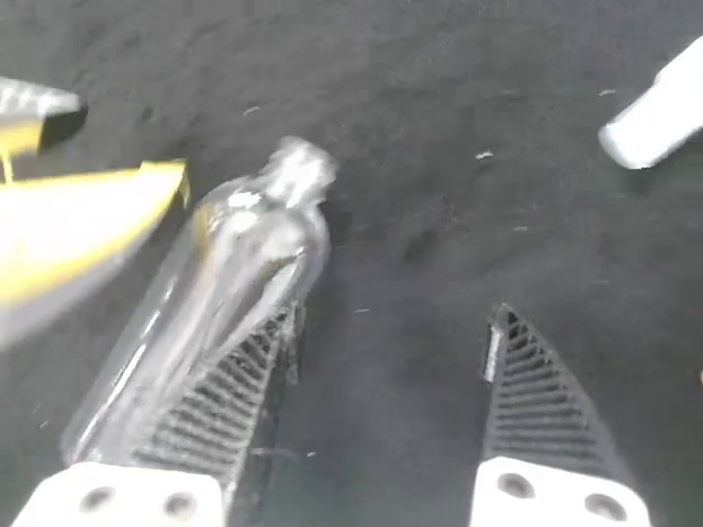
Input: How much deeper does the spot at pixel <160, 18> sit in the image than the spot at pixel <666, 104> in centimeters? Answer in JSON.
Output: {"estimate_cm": 2.9}
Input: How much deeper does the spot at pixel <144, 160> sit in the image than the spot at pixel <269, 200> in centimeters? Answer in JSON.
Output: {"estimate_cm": 2.8}
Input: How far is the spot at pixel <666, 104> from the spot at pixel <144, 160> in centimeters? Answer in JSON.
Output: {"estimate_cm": 16.9}
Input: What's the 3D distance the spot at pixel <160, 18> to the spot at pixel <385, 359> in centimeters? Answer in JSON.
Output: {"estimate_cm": 14.3}
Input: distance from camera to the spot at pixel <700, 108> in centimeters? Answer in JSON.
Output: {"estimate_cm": 14.6}
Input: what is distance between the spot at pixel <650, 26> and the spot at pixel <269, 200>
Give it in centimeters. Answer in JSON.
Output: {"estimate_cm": 13.5}
